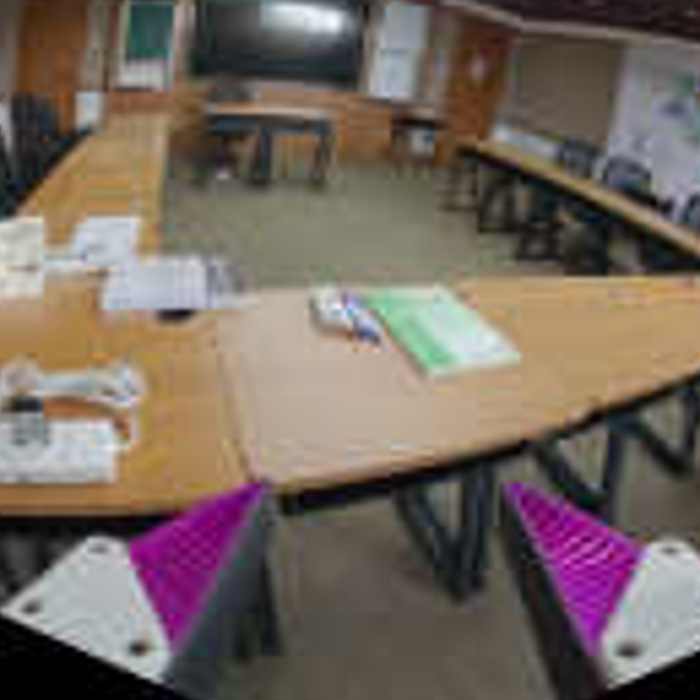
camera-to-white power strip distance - 1.5 ft
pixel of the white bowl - not in the image
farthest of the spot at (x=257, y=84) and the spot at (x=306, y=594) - the spot at (x=257, y=84)
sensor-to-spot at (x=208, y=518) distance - 0.4 ft
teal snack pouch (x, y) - not in the image
